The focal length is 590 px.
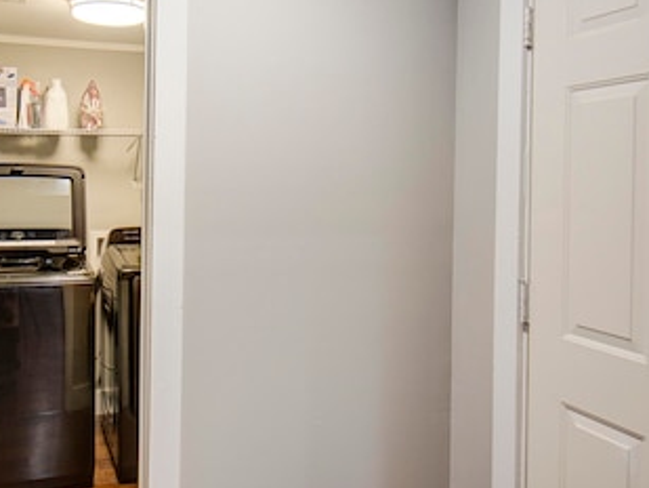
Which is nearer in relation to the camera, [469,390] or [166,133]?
[166,133]

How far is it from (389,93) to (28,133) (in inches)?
84.5

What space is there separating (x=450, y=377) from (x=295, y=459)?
568 mm

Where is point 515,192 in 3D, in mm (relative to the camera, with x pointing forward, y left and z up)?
(1743, -502, 152)

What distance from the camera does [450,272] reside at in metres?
2.02

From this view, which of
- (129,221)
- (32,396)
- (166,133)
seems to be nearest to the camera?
(166,133)

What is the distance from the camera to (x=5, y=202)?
2.75 metres

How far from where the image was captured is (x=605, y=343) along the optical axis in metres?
1.58

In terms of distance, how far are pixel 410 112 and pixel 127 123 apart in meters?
2.14

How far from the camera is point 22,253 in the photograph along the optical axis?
8.96 ft

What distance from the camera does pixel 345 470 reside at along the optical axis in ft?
6.36

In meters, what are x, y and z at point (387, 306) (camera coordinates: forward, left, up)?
(1.93, -0.18, -0.18)

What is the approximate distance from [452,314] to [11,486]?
201 centimetres

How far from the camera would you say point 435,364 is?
2.04 meters

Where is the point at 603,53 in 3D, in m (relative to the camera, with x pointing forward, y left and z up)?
(1.50, -0.64, 0.46)

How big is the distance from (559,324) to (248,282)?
80cm

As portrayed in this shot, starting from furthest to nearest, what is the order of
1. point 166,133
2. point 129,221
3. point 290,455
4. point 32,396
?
point 129,221, point 32,396, point 290,455, point 166,133

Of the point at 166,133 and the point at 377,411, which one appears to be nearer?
the point at 166,133

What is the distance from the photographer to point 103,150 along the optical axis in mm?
3336

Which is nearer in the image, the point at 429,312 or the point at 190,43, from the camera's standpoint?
the point at 190,43

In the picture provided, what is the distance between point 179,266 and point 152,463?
543 millimetres

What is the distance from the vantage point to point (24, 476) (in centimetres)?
252

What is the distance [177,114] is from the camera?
1.53 m
